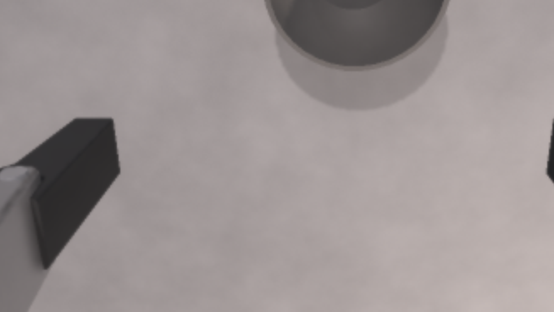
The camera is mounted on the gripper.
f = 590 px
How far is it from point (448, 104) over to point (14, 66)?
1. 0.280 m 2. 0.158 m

1.

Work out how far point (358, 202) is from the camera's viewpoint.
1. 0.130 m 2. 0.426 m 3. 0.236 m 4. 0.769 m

2.

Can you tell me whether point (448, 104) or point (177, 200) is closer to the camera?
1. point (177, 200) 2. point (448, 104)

2.

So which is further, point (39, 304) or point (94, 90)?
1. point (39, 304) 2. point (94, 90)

1.

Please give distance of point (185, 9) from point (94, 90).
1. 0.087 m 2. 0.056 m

1.

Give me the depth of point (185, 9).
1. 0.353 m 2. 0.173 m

1.

